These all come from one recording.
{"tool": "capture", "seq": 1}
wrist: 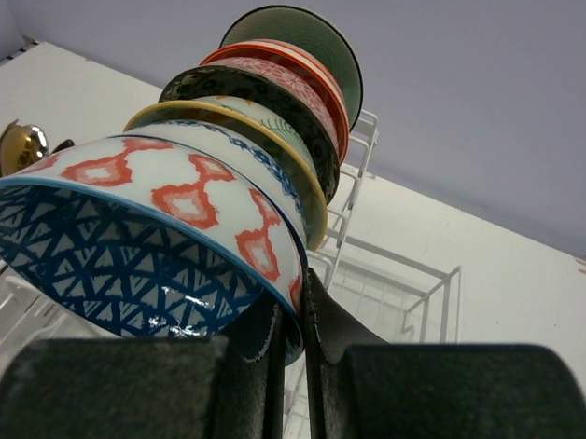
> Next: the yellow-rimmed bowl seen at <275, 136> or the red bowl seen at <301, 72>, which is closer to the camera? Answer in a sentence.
The nearer to the camera, of the yellow-rimmed bowl seen at <275, 136> and the red bowl seen at <301, 72>, is the yellow-rimmed bowl.
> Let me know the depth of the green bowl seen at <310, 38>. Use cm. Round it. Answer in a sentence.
Relative to the camera, the green bowl seen at <310, 38> sits at a depth of 24 cm.
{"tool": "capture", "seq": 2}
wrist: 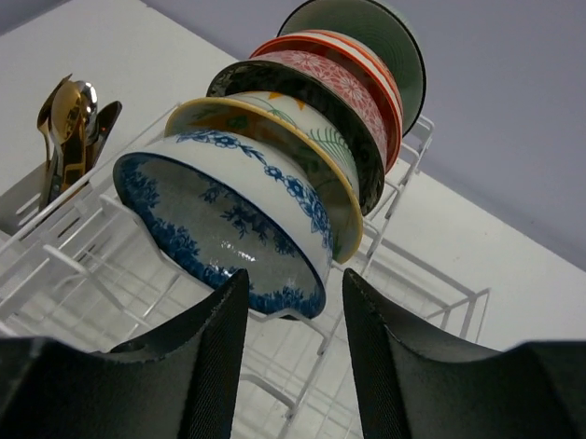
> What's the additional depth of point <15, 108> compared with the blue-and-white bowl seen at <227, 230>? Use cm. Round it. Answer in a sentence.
The camera's distance to point <15, 108> is greater than its distance to the blue-and-white bowl seen at <227, 230> by 29 cm.
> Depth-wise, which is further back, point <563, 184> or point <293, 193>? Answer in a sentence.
Seen from the camera, of point <563, 184> and point <293, 193> the further one is point <563, 184>.
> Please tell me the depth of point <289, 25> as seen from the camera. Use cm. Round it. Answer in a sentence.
Seen from the camera, point <289, 25> lies at a depth of 23 cm.
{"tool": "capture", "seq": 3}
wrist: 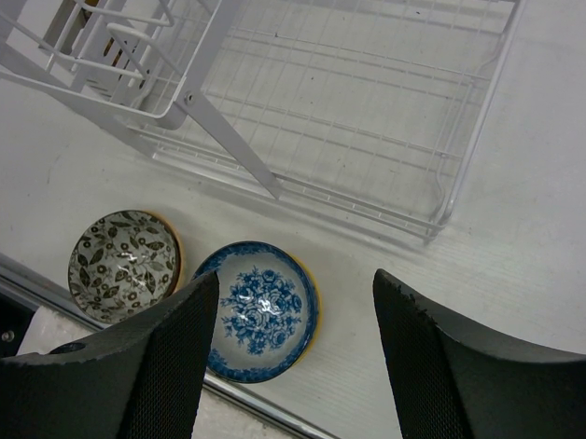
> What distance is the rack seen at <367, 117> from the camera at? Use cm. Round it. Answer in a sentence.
The distance from the camera to the rack seen at <367, 117> is 42 cm.
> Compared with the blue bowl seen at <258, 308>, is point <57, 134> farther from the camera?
yes
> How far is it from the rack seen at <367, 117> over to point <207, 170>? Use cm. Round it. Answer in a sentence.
Measured in 3D, the distance from the rack seen at <367, 117> to point <207, 170> is 20 cm.
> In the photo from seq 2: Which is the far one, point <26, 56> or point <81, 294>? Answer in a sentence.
Measured from the camera, the farther of point <26, 56> and point <81, 294> is point <26, 56>.
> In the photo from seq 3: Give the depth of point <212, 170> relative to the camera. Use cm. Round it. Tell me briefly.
The camera is separated from point <212, 170> by 45 cm.
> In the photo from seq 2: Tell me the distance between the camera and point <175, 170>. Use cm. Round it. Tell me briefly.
The camera is separated from point <175, 170> by 19 cm.
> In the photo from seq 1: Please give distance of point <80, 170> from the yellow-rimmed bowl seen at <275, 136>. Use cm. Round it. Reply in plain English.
Straight-line distance, point <80, 170> to the yellow-rimmed bowl seen at <275, 136>: 9 cm.
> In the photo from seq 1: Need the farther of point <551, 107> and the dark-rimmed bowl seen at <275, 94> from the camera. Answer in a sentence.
Ranking point <551, 107> and the dark-rimmed bowl seen at <275, 94> by depth, the farther comes out as point <551, 107>.
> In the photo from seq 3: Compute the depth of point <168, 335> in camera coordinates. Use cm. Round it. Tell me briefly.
The range from the camera to point <168, 335> is 9 cm.
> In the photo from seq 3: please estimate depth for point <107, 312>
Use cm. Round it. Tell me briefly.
The camera sees point <107, 312> at a depth of 37 cm.
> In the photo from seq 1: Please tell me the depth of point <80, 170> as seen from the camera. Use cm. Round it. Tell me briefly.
Along the camera's viewing axis, point <80, 170> is 9 cm out.
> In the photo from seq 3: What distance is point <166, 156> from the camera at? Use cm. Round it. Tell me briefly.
Point <166, 156> has a depth from the camera of 47 cm.
